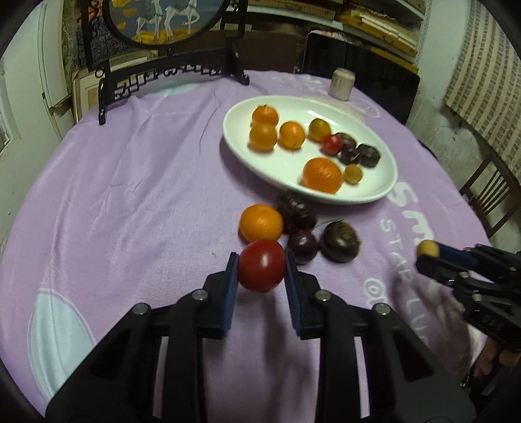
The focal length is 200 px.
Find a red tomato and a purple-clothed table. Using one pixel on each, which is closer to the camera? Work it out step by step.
Red tomato: pixel (261, 265), depth: about 10.4 cm
Purple-clothed table: pixel (130, 195), depth: about 19.1 cm
Compare the depths: 10.4 < 19.1
Closer to the camera: red tomato
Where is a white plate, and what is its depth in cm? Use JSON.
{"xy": [362, 135], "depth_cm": 30.5}
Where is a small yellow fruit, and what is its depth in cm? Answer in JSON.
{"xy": [427, 248], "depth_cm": 12.5}
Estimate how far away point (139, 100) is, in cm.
35.8
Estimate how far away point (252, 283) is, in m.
0.105
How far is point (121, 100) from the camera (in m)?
0.356
